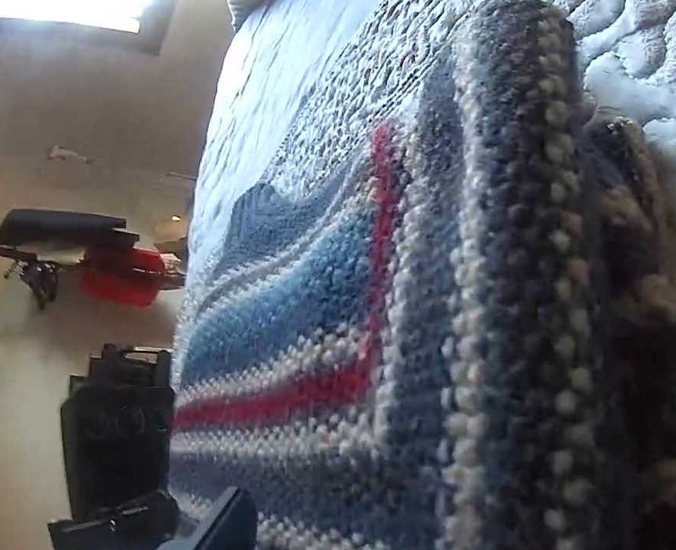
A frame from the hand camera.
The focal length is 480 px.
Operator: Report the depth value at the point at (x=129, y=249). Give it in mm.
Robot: ~2236 millimeters
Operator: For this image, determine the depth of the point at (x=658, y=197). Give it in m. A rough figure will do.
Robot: ~0.09 meters
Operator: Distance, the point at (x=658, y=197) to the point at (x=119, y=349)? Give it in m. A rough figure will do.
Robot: ~2.30 meters
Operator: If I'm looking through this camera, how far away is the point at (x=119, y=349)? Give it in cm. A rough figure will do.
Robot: ~207 centimeters
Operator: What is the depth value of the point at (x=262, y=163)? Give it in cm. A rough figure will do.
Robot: ~68 centimeters
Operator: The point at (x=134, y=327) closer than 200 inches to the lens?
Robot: Yes
